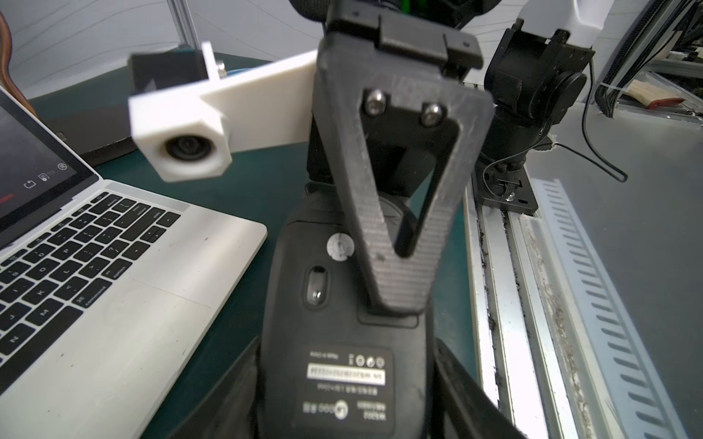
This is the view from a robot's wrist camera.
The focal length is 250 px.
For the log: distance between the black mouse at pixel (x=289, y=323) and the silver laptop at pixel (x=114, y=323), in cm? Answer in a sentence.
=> I get 18.8 cm.
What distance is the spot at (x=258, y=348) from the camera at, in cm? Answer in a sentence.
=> The depth is 8.6 cm.
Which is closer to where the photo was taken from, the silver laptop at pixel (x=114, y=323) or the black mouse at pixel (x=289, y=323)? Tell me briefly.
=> The black mouse.
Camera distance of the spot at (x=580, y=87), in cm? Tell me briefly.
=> Around 25.0 cm.
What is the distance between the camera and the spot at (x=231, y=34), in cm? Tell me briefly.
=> Approximately 66.0 cm.
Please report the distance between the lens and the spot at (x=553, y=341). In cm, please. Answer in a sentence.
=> The depth is 19.9 cm.
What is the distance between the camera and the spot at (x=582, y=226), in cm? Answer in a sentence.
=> I'd say 28.8 cm.
